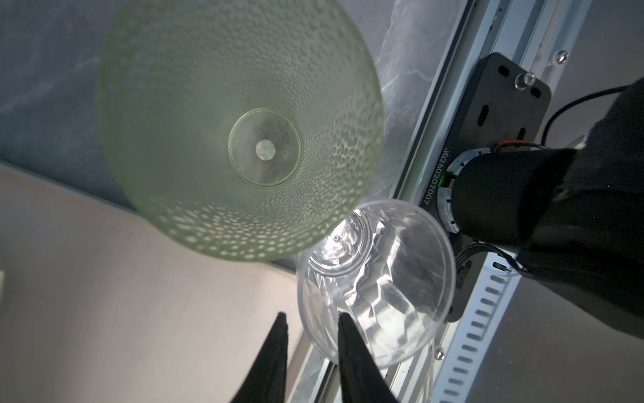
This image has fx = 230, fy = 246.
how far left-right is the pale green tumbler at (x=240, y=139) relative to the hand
4.8 centimeters left.

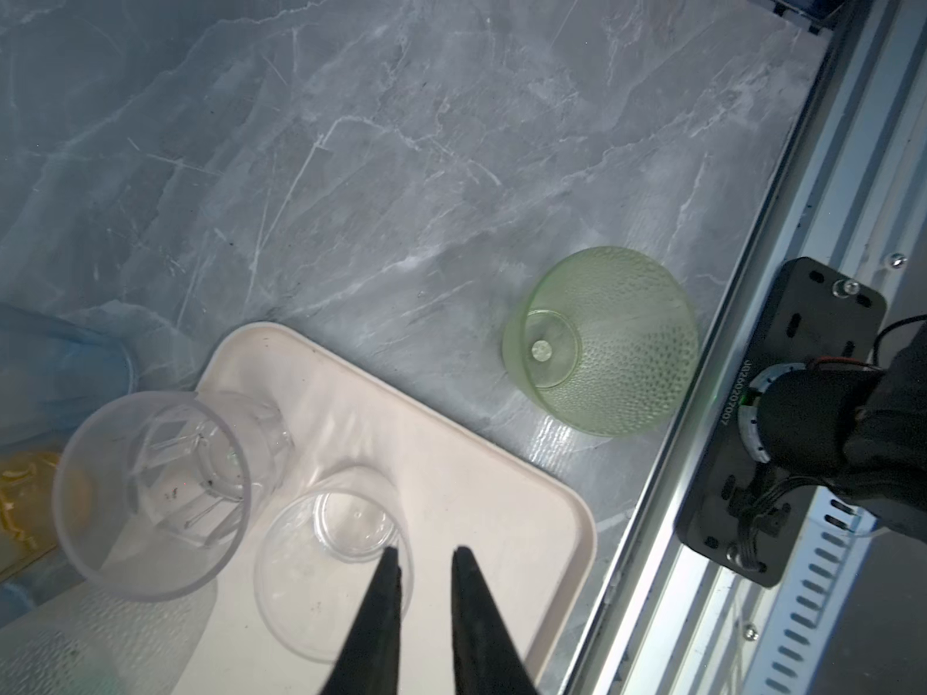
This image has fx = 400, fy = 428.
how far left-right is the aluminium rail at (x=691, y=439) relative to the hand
18.3 centimeters right.

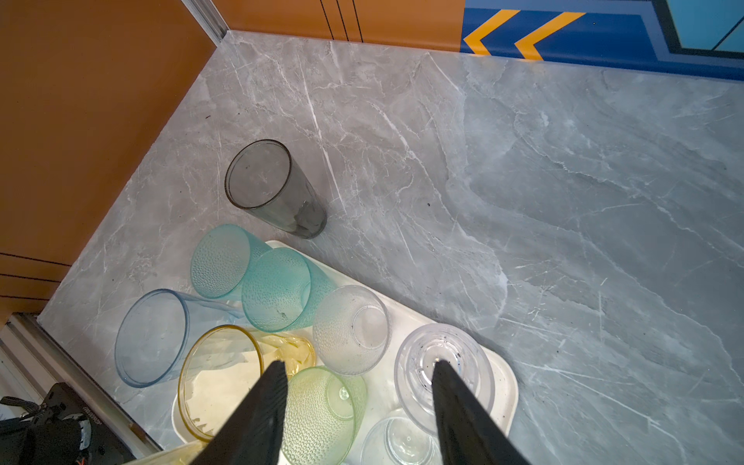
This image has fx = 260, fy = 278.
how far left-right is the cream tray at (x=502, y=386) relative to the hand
15.5 centimeters right.

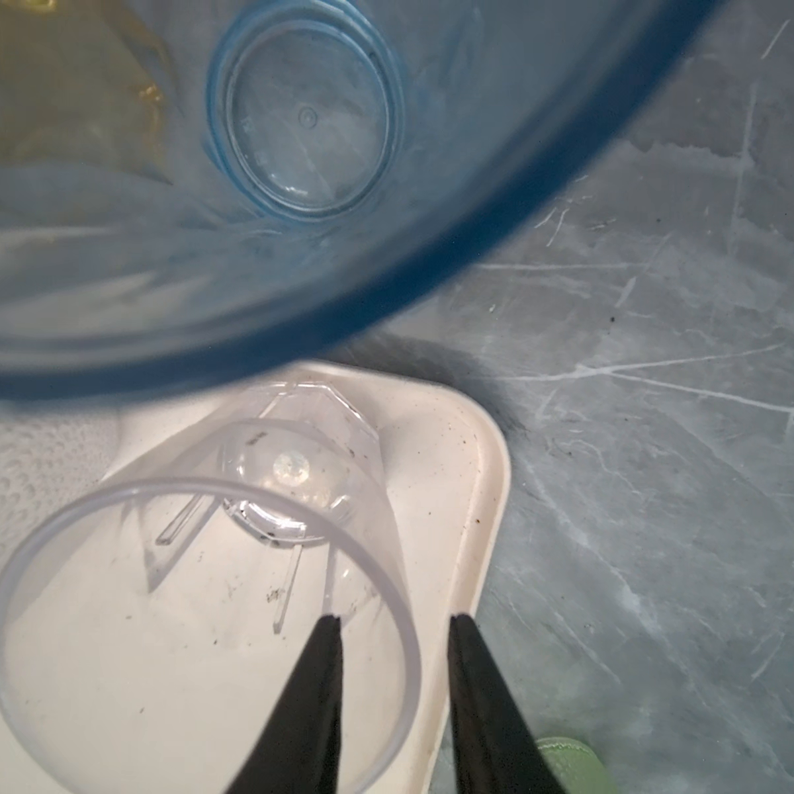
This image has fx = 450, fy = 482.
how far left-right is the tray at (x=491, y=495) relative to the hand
3.6 centimeters right.

